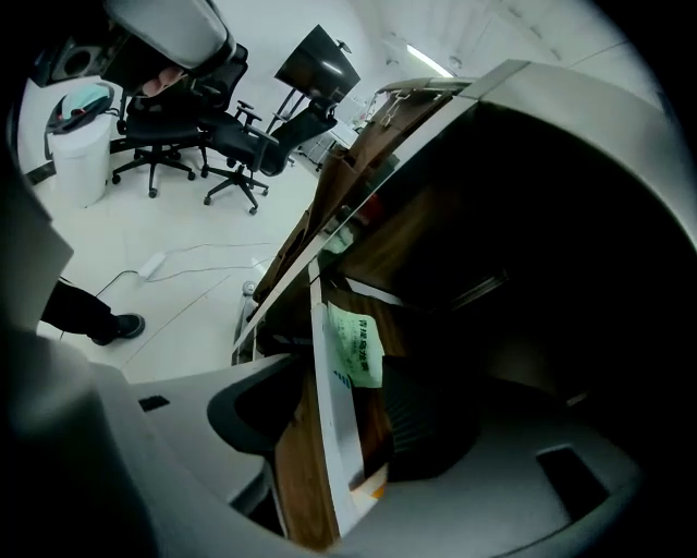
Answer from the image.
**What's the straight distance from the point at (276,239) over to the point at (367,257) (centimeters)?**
117.7 cm

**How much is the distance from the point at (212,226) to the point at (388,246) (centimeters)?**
118.4 cm

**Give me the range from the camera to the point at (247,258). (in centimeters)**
94.1 cm

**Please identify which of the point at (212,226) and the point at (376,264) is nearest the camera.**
the point at (376,264)

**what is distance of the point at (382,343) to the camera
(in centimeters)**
21.1 cm

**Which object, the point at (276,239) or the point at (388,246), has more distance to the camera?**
the point at (276,239)

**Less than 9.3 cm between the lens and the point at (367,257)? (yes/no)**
no

